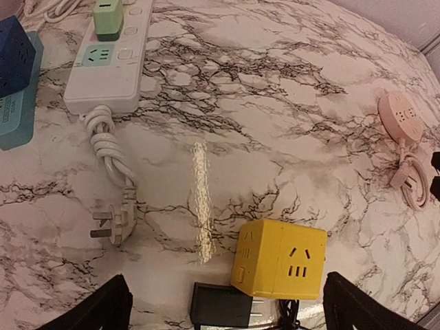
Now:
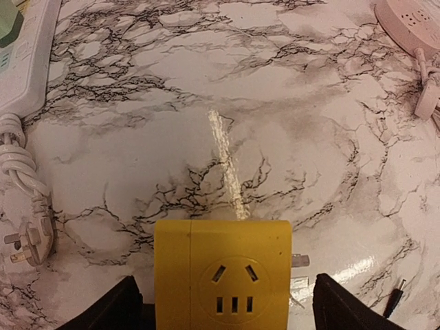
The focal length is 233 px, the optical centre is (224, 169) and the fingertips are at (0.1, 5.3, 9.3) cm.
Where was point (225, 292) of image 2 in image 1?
[294, 263]
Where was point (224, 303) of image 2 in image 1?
[293, 269]
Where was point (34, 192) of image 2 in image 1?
[125, 182]
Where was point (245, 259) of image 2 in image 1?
[306, 246]
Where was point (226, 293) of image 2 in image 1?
[294, 264]
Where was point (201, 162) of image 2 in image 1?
[261, 190]
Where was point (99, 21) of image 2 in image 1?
[188, 56]
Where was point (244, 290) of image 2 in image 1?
[303, 263]
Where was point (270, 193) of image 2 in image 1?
[298, 218]
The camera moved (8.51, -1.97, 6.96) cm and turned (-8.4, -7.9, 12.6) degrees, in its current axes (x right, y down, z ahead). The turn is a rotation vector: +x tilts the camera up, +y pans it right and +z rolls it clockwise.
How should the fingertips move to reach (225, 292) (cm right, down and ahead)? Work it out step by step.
Same point in image 1: (294, 263)
Lens distortion: too large to triangulate
Depth by eye ≈ 8.7 cm
Right of the camera ≈ 0.0 cm
Down from the camera ≈ 5.1 cm
Offset = (right, down, depth) − fingertips = (0.0, 5.1, 8.7) − (0.1, 5.3, 9.3) = (-0.1, -0.2, -0.6) cm
Between the fingers? yes
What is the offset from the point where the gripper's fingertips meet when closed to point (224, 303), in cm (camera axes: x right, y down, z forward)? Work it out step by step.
Same point in image 1: (293, 269)
Lens distortion: too large to triangulate
Depth by eye ≈ 8.6 cm
Right of the camera ≈ 0.0 cm
Down from the camera ≈ 5.6 cm
Offset = (right, down, depth) − fingertips = (0.0, 5.6, 8.6) − (0.1, 5.3, 9.3) = (-0.1, 0.3, -0.7) cm
Between the fingers? yes
